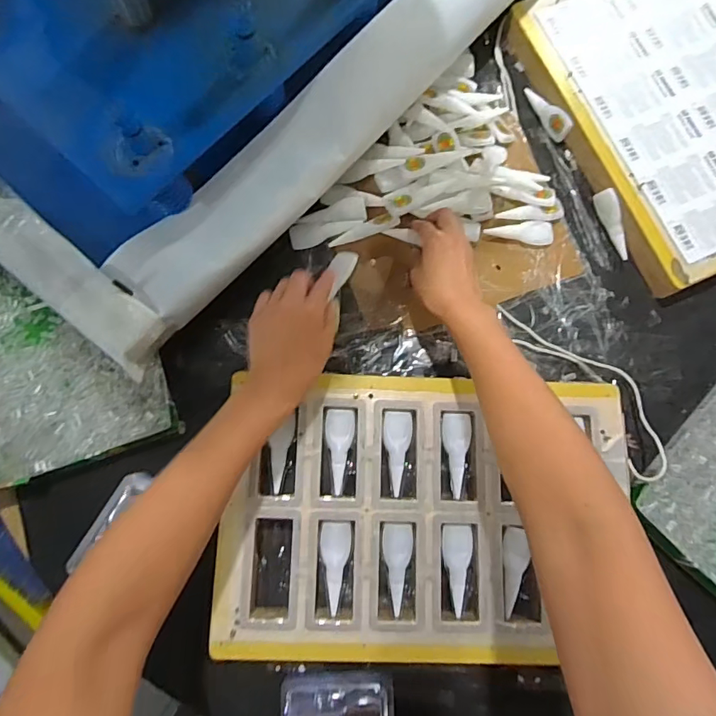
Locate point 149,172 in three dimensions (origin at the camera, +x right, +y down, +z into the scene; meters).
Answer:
(-0.187, -0.166, 0.423)

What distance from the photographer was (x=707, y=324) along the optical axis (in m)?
0.560

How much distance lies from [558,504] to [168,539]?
0.274m

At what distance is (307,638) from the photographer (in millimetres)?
452

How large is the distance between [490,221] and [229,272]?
316mm

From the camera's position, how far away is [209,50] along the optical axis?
0.445 m

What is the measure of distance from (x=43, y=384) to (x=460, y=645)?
51.2 cm

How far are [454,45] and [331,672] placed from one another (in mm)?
692

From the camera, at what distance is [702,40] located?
23.63 inches

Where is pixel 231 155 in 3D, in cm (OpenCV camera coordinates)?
(-13.2, -21.1, 49.0)

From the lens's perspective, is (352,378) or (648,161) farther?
(648,161)

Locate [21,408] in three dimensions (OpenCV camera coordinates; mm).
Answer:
(-361, 54, 505)

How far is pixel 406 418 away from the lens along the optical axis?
50.2 cm

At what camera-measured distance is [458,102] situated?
58.0cm

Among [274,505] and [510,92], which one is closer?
[274,505]

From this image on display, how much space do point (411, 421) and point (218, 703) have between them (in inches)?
13.88

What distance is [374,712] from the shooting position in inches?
18.09

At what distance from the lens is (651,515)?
506 millimetres

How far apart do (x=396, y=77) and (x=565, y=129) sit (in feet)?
0.765

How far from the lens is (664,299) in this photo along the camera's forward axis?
0.562 m

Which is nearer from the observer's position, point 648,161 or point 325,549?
point 325,549
